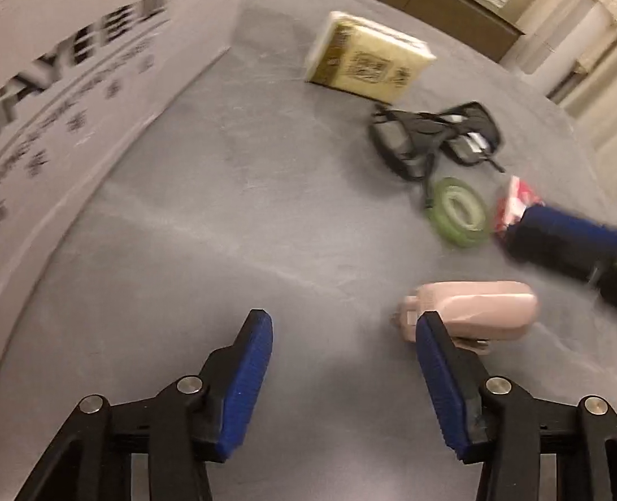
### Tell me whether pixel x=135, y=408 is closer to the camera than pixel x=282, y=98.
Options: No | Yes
Yes

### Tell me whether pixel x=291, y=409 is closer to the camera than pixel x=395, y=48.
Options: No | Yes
Yes

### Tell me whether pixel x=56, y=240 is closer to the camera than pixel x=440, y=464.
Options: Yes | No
Yes

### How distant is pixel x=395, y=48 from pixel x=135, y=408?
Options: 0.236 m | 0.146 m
0.236 m

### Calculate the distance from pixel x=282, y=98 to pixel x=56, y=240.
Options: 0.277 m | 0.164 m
0.164 m

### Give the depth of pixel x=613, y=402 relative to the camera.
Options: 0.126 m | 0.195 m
0.195 m

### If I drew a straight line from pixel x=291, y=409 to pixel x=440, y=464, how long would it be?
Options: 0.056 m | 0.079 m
0.079 m

